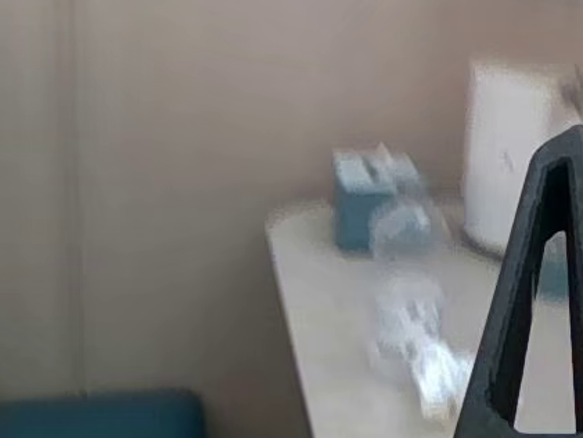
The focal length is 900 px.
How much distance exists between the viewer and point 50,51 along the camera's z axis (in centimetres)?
131.1

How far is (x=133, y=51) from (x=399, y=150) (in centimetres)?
41.1

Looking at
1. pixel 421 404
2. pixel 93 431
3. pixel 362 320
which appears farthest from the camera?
pixel 93 431

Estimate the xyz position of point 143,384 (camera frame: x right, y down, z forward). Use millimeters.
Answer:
(-218, 257, 1508)

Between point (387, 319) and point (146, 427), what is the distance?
60.1 centimetres

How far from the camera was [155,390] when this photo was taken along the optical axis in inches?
58.50

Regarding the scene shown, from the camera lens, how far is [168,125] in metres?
1.369

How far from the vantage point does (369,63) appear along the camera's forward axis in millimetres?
1376

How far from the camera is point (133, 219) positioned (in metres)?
1.413

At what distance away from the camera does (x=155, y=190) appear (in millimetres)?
1401

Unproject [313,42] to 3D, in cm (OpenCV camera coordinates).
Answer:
(3.6, -25.9, 135.6)

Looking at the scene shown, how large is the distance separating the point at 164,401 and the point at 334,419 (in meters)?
0.678

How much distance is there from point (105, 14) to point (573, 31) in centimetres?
69.5

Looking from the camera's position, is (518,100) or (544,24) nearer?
(518,100)

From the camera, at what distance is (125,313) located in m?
1.464

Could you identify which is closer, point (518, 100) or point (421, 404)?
point (421, 404)

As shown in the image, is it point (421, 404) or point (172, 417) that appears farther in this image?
point (172, 417)

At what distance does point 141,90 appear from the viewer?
134.8 cm

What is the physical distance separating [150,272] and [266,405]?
0.299 metres

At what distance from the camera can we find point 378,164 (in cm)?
132.0

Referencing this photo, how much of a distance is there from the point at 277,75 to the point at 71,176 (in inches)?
12.55

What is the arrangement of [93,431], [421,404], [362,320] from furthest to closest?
[93,431]
[362,320]
[421,404]

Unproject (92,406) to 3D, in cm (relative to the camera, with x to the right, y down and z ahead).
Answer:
(-27.6, 27.2, 142.6)
